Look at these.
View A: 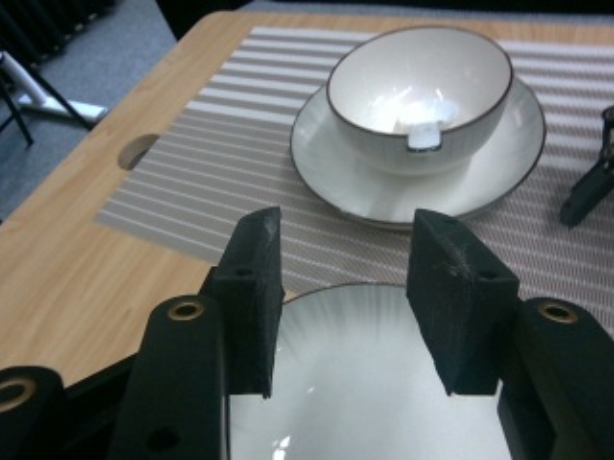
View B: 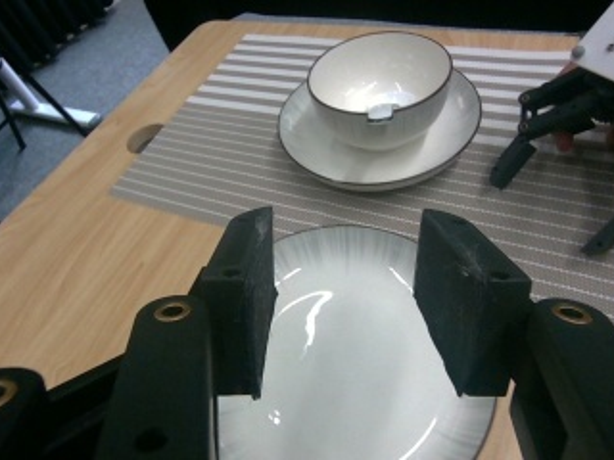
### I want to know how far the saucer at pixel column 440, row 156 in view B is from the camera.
Approximately 35.2 centimetres

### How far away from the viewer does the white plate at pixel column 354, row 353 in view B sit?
Approximately 26.8 centimetres

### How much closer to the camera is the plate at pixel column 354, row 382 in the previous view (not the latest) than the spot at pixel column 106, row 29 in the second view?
189.1 centimetres

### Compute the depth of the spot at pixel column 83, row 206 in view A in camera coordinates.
Approximately 37.9 centimetres

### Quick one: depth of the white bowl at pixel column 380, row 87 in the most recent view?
Approximately 38.0 centimetres

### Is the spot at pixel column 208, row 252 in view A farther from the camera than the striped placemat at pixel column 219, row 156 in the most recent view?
No

